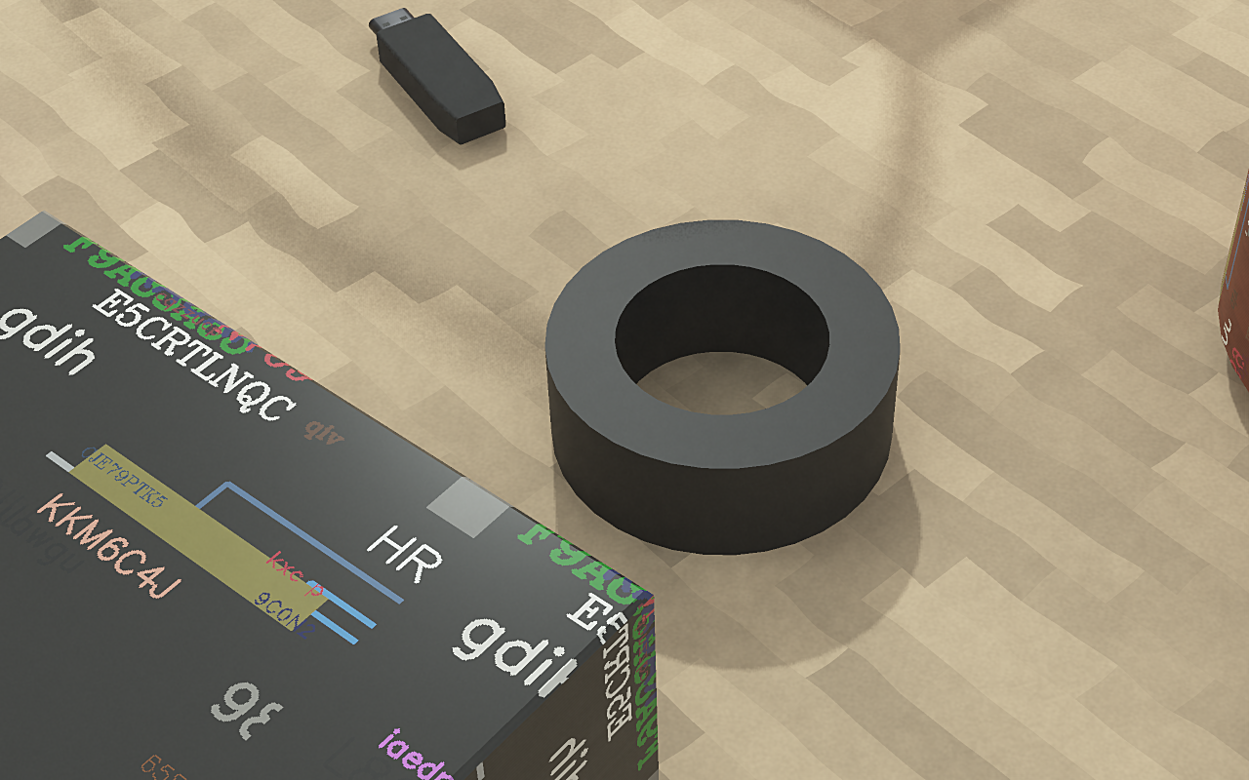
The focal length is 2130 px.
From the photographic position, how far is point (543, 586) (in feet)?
0.746

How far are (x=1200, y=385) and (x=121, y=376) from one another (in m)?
0.171

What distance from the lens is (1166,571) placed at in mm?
308

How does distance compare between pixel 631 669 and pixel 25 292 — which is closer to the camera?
pixel 631 669

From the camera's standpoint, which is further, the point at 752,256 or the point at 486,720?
the point at 752,256

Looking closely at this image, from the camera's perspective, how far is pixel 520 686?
0.218 metres

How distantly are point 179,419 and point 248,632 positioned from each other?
0.109 feet

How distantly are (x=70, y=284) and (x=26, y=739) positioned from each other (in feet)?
0.223

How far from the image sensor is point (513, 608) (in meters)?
0.225

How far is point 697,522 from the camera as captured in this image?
1.009ft

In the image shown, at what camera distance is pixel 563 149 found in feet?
1.241

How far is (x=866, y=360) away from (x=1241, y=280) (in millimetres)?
59

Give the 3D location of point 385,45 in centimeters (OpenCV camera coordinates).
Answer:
(-4.4, -6.3, 39.0)

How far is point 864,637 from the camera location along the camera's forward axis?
0.301 m

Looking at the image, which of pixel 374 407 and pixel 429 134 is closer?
pixel 374 407

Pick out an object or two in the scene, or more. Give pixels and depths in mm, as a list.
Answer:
- plug (438, 75): 382 mm

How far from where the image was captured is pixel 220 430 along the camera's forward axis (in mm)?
244

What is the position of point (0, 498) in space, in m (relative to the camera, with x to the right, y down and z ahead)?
(-0.070, 0.012, 0.238)
